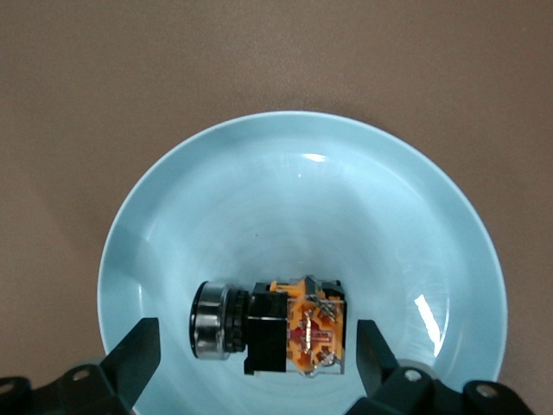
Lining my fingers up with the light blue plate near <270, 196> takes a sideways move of 0.6 centimeters to the right.
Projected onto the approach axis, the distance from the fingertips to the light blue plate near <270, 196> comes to 0.7 centimeters.
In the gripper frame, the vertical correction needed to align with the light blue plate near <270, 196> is 6.9 centimeters up.
